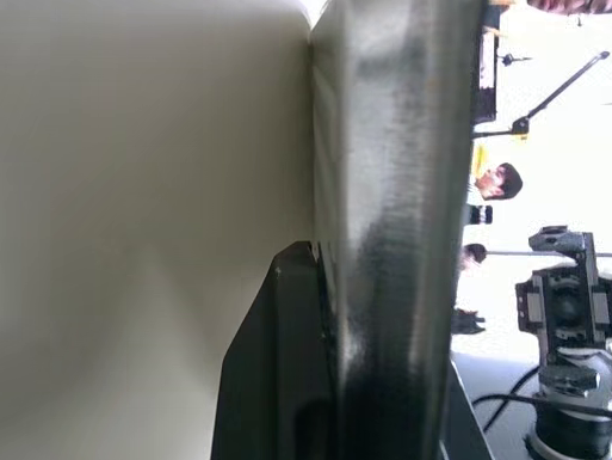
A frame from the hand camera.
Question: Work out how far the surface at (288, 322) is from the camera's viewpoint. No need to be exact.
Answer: 3 inches

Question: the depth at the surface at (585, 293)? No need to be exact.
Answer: 13 inches

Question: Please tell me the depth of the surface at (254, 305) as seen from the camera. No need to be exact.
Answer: 3 inches

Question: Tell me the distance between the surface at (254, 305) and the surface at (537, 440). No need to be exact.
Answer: 18 inches

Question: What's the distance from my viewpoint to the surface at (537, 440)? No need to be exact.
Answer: 17 inches

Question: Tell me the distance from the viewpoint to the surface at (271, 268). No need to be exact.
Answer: 3 inches

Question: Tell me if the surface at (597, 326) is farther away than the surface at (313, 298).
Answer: Yes

